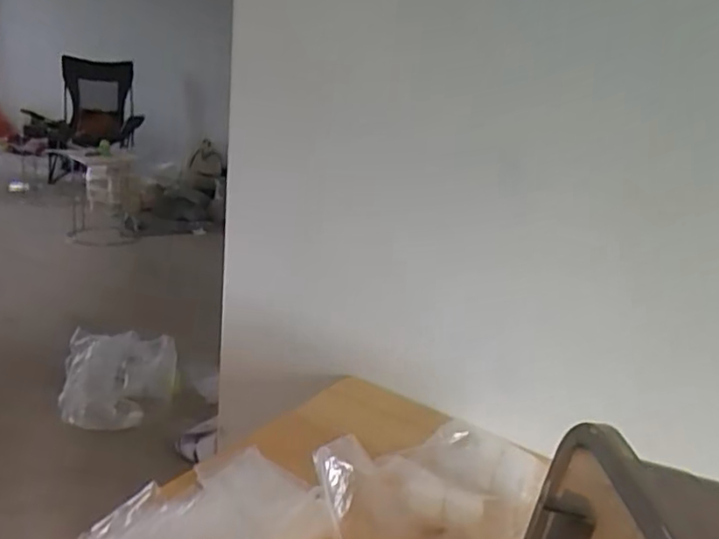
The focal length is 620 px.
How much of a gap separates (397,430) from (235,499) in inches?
9.62

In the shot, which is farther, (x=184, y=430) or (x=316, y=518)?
(x=184, y=430)

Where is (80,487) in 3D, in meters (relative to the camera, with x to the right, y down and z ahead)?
(-0.638, 0.500, 1.419)

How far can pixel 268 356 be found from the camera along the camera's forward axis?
3.609ft

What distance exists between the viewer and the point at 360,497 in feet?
1.97

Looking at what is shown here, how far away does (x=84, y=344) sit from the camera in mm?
1611

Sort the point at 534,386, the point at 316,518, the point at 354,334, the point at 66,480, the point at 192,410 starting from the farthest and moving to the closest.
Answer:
1. the point at 192,410
2. the point at 66,480
3. the point at 354,334
4. the point at 534,386
5. the point at 316,518

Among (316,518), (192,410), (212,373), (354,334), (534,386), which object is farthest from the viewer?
(212,373)

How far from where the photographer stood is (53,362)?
180.0cm

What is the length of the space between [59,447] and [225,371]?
2.110 ft

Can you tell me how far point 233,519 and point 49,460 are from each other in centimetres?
114.1

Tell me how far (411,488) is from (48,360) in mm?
1548

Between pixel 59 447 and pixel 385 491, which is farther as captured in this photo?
pixel 59 447

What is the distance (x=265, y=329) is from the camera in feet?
3.52

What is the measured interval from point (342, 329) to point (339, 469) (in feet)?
1.40

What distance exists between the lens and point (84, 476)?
145.0cm

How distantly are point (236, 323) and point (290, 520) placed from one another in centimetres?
55.5

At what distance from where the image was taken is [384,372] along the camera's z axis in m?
1.02

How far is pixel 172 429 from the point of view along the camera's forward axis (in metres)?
1.59

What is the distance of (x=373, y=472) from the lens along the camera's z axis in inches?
24.47

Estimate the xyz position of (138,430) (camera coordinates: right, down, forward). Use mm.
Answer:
(-564, 412, 1584)

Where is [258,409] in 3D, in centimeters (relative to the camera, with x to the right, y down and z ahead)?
(-18.8, 26.1, 115.4)

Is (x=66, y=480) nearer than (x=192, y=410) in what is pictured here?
Yes
